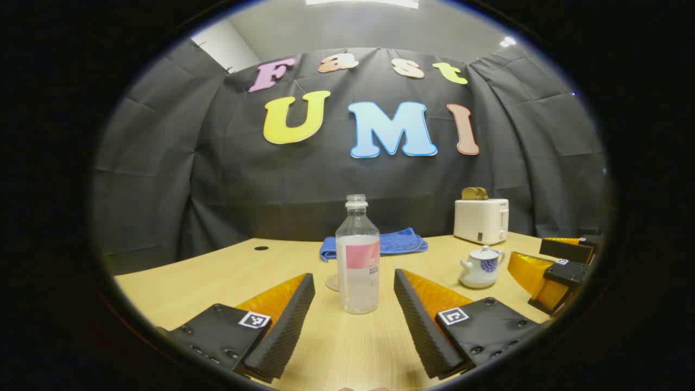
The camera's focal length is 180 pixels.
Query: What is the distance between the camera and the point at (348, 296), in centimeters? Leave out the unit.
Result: 22.7
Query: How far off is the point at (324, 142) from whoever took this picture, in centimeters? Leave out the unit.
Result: 69.3
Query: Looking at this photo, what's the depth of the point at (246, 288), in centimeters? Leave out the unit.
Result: 28.6
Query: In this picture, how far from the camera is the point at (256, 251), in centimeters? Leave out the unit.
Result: 56.2
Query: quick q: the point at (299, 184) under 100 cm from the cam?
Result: yes
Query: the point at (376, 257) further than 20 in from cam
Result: no
